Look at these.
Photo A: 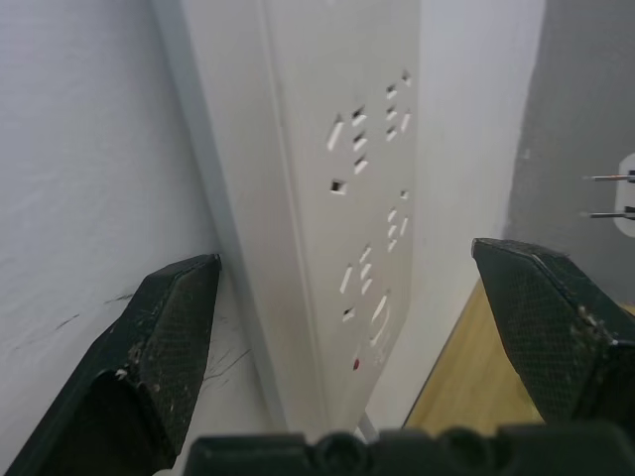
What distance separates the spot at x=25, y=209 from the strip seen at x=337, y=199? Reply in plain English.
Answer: About 6.5 centimeters.
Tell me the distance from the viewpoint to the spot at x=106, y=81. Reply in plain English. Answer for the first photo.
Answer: Roughly 7.5 centimeters.
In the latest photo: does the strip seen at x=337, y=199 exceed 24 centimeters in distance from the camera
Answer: nope
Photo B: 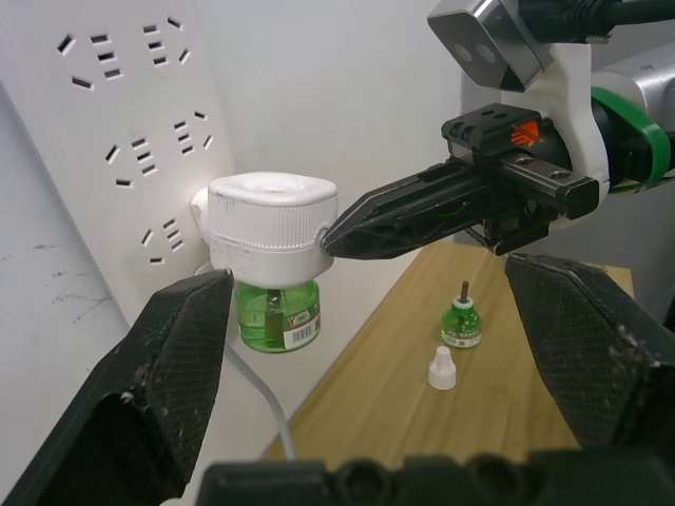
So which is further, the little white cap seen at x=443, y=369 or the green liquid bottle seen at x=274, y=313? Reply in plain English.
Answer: The little white cap is deeper.
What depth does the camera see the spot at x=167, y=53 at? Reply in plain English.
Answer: About 18.0 centimeters.
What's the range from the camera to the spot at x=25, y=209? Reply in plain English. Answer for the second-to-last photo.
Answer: It's 7.0 centimeters away.
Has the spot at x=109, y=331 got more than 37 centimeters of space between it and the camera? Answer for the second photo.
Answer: nope
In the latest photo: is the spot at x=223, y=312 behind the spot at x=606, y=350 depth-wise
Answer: yep
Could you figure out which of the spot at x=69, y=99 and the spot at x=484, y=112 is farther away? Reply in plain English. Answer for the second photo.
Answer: The farther one is the spot at x=484, y=112.
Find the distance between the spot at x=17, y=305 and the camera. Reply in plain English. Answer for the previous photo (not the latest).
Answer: That's 7.3 centimeters.
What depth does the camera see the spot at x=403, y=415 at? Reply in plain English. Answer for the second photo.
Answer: The spot at x=403, y=415 sits about 37.9 centimeters away.
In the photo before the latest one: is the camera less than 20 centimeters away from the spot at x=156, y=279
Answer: yep
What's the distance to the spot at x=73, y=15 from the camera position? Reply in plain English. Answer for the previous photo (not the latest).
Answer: The spot at x=73, y=15 sits about 6.9 centimeters away.
